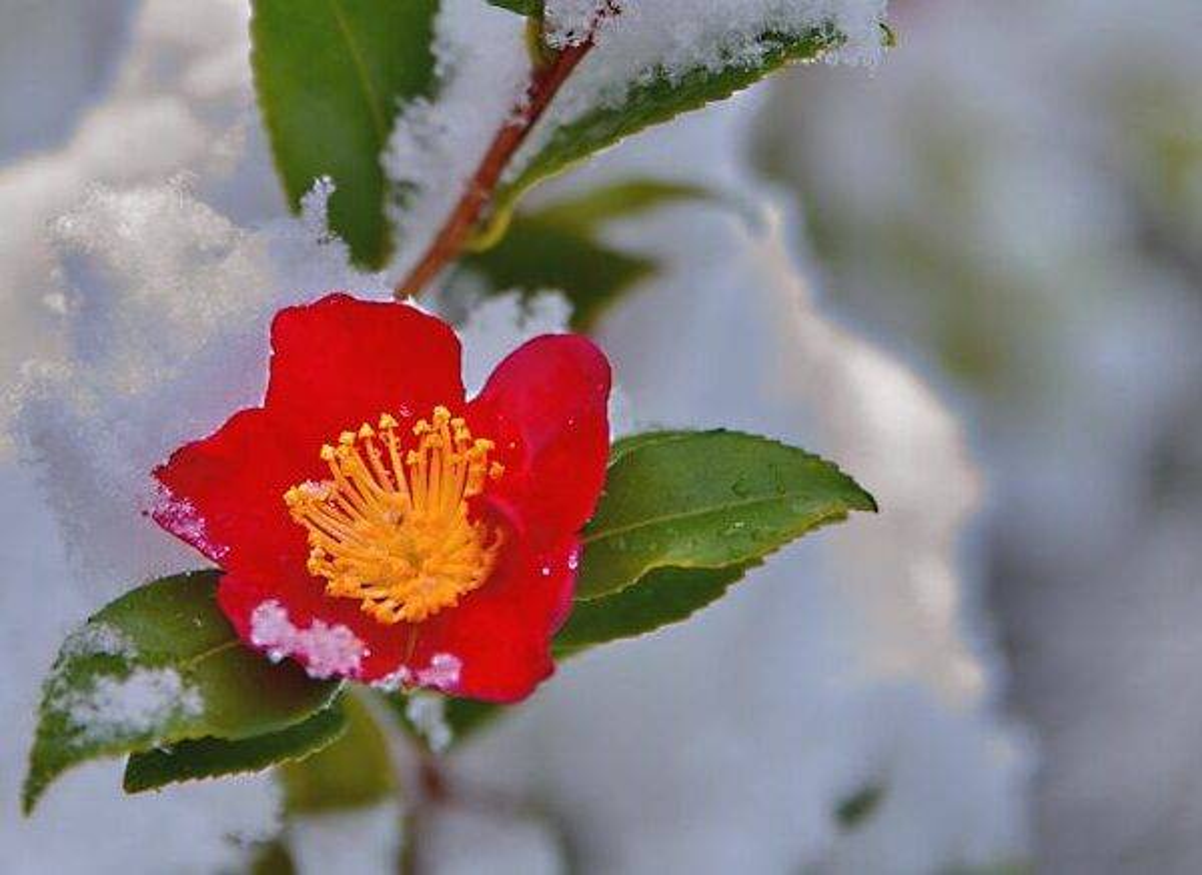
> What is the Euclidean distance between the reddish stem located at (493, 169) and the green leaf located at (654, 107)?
Around 32 mm.
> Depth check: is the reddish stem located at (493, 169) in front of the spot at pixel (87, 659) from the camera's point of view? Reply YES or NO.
NO
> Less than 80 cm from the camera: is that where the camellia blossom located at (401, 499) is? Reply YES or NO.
YES
